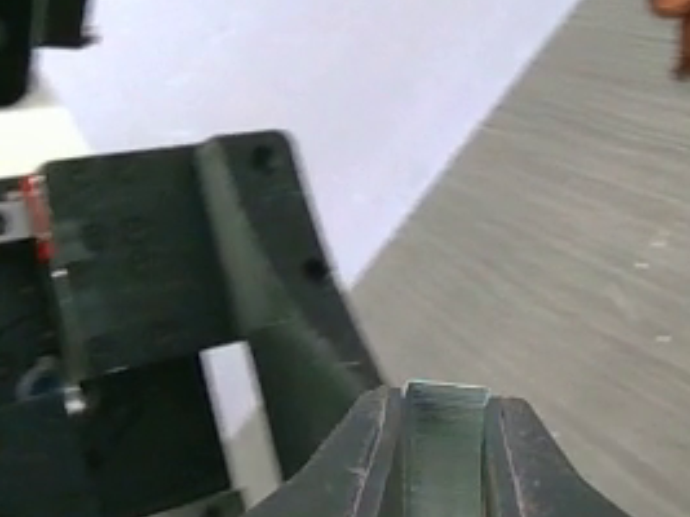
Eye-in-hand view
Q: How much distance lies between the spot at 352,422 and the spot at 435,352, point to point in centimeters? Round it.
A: 49 centimeters
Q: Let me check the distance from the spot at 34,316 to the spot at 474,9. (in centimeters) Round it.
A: 58 centimeters
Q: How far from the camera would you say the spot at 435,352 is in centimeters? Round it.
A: 61 centimeters
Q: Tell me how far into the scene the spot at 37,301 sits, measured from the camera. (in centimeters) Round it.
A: 24 centimeters
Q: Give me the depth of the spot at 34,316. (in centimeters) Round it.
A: 24 centimeters
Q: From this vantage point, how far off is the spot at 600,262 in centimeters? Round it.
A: 55 centimeters
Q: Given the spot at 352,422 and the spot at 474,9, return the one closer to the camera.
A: the spot at 352,422
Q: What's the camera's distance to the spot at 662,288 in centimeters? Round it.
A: 50 centimeters
